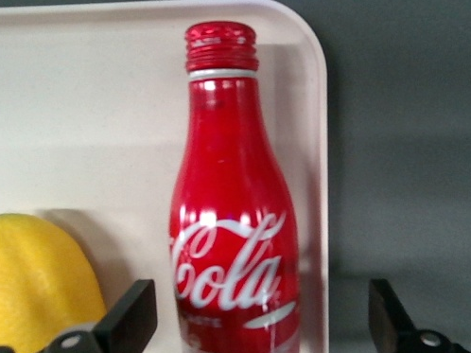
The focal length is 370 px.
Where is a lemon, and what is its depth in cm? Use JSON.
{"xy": [36, 284], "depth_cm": 14.8}
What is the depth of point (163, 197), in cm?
18.3
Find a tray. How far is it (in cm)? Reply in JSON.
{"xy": [80, 104], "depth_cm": 18.2}
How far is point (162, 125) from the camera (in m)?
0.180
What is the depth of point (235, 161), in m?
0.131
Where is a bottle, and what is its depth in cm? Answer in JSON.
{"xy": [234, 241], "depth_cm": 12.8}
